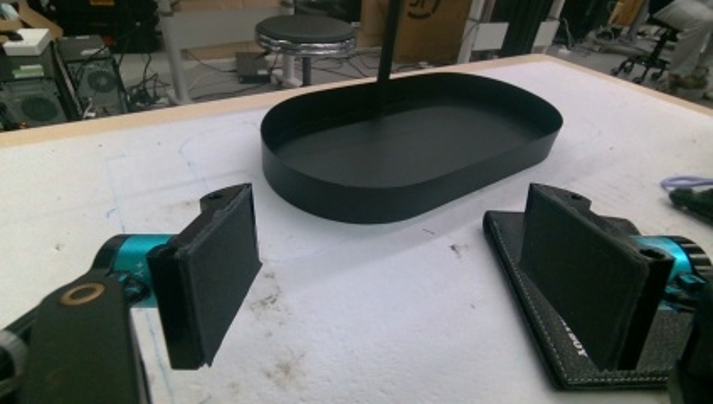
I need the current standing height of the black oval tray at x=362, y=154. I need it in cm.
3.2 cm
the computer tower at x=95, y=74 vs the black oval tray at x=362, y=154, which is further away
the computer tower
